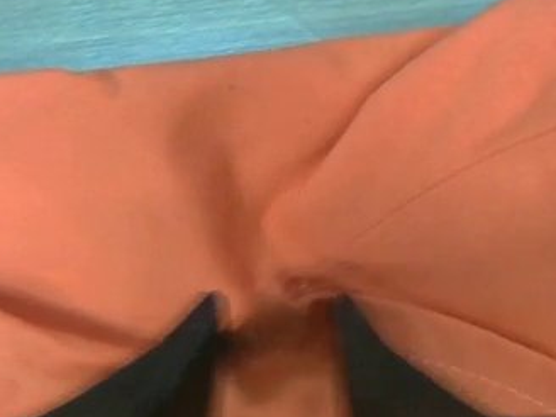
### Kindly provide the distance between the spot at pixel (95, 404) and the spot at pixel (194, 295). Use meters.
0.095

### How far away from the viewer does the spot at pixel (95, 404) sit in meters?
0.087

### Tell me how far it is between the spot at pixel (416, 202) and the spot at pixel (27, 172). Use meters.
0.107

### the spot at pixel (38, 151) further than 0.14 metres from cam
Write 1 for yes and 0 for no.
1

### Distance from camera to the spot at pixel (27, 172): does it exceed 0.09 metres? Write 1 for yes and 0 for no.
1

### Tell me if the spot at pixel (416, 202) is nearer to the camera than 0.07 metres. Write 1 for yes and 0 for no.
0

